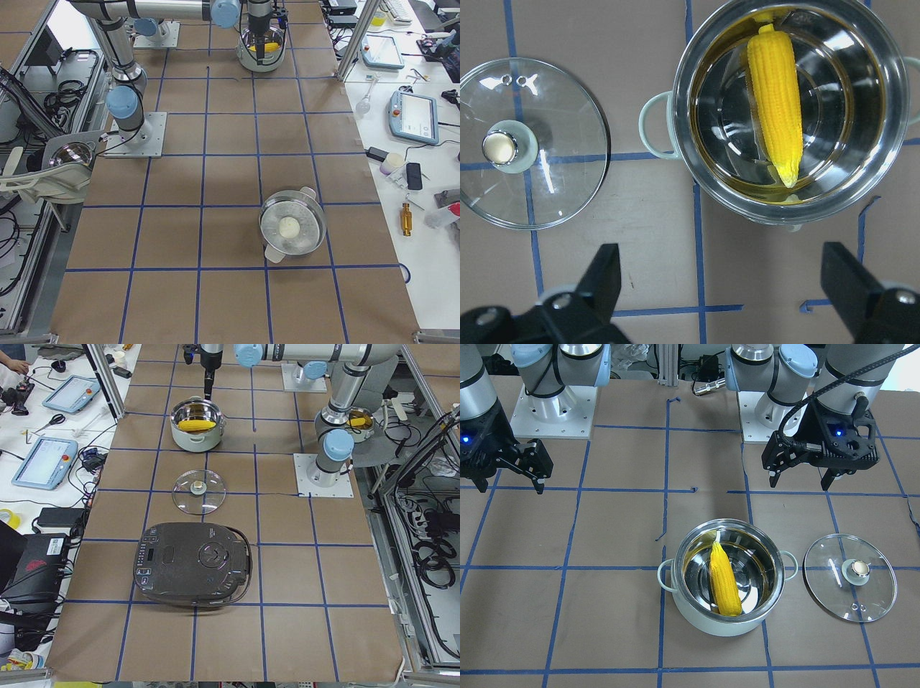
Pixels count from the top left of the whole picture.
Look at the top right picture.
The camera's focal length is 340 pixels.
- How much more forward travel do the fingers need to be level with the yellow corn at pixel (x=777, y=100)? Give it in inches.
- 9.2 inches or so.
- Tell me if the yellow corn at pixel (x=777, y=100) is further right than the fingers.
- Yes
